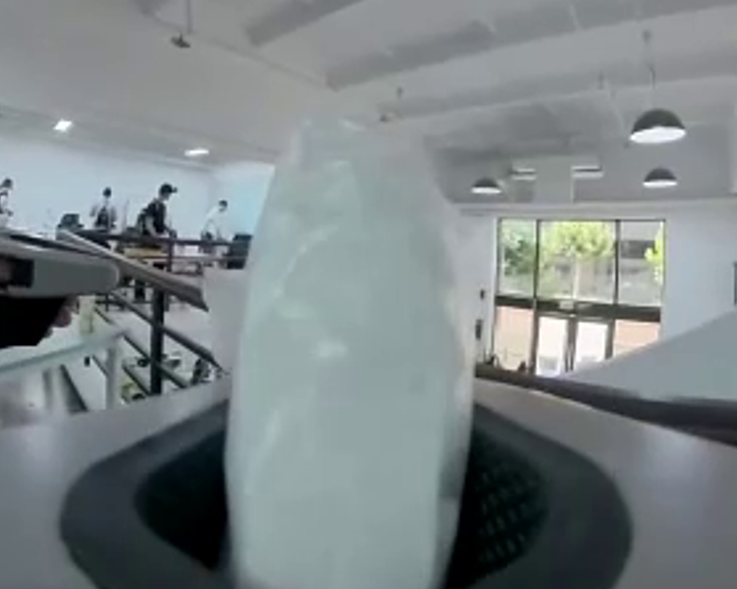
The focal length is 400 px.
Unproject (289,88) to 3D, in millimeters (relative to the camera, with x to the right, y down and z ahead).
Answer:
(-1093, -2723, 4805)

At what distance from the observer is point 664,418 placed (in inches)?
21.16

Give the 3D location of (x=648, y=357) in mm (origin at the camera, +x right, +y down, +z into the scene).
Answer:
(1217, 346, 1633)

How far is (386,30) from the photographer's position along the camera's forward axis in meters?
3.94

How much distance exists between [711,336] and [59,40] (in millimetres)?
5759

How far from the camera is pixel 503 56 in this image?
4.02 meters

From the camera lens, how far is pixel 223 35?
3.90 meters

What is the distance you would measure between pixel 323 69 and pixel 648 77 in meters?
4.41

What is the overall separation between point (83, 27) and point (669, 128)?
5930 millimetres

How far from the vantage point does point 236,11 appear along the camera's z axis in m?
3.65

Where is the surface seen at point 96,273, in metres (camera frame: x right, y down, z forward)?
(-0.195, -0.005, 0.260)

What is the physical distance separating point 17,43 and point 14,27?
0.580 feet

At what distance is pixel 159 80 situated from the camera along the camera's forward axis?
3.80m

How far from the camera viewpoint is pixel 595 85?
4225mm

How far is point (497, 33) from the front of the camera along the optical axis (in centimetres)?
366.3

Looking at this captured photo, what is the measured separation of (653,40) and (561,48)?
42.26 inches

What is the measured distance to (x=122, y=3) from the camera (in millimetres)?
3062
